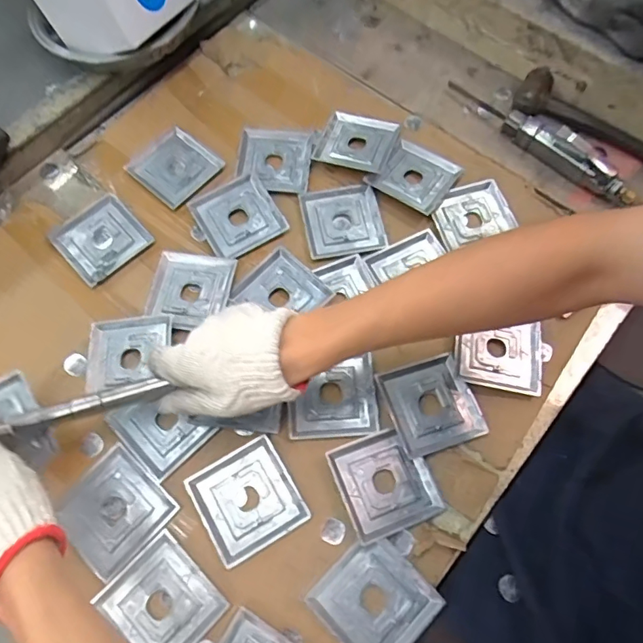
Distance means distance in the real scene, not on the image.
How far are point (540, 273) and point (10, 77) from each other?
0.729 metres

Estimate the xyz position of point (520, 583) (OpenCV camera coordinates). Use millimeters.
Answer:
(184, 243, 440)

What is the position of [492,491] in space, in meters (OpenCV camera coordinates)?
(0.165, 0.165, 0.461)

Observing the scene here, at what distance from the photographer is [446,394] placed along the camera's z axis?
1.603 feet

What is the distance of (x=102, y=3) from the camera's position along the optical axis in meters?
0.529

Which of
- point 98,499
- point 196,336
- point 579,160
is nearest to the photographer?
point 196,336

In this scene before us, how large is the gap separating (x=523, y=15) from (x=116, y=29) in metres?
0.485

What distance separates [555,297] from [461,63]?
44.8 centimetres

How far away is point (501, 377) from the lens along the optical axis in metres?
0.492

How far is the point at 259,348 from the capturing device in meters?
0.379

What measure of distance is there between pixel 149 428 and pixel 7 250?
0.911 feet

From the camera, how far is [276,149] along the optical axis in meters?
0.598

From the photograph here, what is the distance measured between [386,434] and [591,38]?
0.505 m

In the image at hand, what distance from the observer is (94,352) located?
49.6 centimetres

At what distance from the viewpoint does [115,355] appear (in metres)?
0.491

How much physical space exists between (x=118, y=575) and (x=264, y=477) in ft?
0.512

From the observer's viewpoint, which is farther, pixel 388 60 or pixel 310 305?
pixel 388 60

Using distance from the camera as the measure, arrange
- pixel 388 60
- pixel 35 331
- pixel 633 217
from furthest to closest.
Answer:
pixel 388 60 > pixel 35 331 > pixel 633 217

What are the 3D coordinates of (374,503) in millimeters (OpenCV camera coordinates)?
(50, 171, 445)

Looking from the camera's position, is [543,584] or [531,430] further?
[531,430]

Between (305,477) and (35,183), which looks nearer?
(305,477)

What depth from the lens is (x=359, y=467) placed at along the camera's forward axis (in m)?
0.456

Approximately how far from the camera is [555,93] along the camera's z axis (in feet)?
2.017
